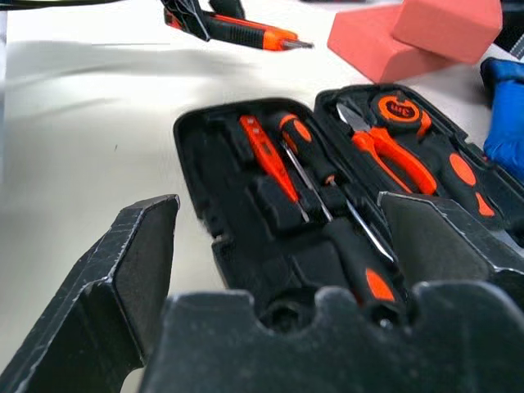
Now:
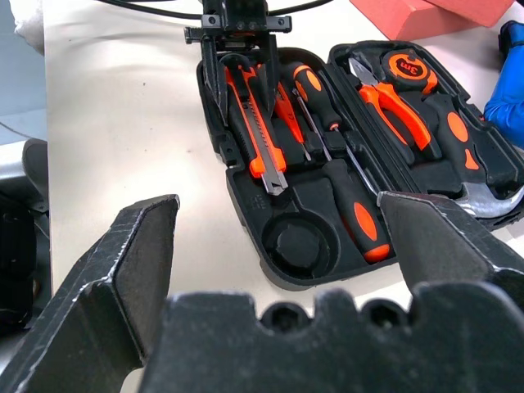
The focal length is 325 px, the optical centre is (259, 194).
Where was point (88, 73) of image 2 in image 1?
[52, 139]
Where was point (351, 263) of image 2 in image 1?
hidden
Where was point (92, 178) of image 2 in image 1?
[52, 264]
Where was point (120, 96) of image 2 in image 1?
[88, 162]
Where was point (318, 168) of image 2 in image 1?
[318, 228]
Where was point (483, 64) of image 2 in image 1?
[470, 101]
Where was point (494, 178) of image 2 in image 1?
[512, 222]
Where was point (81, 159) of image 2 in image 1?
[39, 241]
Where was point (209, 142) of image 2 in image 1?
[190, 210]
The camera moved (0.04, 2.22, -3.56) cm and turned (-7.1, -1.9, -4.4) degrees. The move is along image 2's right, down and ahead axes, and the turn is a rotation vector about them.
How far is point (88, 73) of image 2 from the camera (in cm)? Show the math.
In image 1: (52, 139)
Lens distortion: small
Corrected for the turn = (52, 139) rotated by (7.1, 1.9, 4.4) degrees = (67, 82)
Shift in x = 67 − 88 = -21 px
Pixels from centre = 67 − 259 = -192 px
Depth = (focal length × move right − pixels from centre × move ahead) / shift = (325 × 0.04 − (-192) × (-3.56)) / (-21) = (13 − 683.52) / (-21) = -670.52 / (-21) = 31.9 cm
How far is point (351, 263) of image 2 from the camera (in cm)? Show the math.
In image 1: hidden, so can't triangulate
Depth ≈ 23.3 cm
